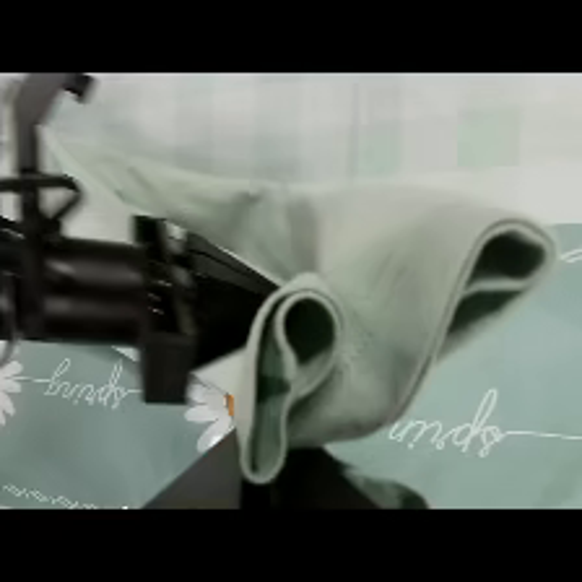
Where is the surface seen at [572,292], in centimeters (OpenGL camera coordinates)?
(19.6, 2.0, -36.7)

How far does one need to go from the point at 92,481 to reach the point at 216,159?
31.1cm

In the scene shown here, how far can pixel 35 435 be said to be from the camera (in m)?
0.58

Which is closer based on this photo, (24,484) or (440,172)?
(440,172)

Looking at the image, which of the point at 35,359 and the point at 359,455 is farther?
the point at 35,359

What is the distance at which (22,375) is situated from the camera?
1.957 ft

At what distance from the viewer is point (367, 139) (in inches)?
17.01

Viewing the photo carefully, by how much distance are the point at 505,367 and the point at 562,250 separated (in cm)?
8.0

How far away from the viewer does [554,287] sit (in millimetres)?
371

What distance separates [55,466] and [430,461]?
1.158 feet

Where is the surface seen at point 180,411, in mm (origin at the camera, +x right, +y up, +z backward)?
(-61, -74, -505)

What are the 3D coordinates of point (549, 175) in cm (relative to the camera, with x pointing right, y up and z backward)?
(18.7, 9.4, -37.6)

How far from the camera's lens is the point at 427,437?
407 mm

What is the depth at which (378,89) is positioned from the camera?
0.43 meters

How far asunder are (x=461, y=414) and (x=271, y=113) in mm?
268

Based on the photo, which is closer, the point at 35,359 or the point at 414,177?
the point at 414,177

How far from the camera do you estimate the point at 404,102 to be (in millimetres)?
420

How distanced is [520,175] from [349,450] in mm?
219

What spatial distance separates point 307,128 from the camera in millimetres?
455

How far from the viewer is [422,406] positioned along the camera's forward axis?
1.344 feet
